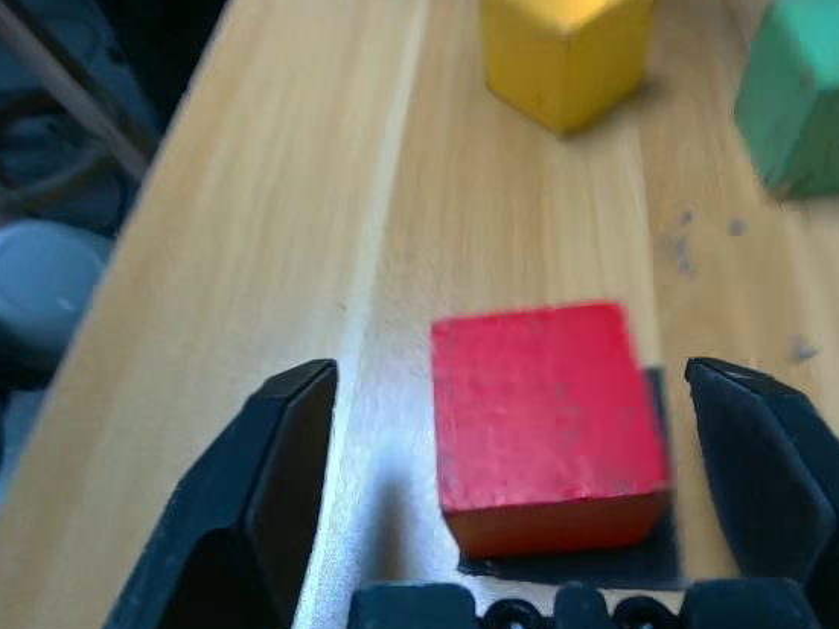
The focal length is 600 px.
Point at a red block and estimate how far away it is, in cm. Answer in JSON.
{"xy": [551, 456], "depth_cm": 10.0}
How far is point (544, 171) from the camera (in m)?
0.189
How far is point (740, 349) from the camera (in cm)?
14.8
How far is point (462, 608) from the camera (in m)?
0.061
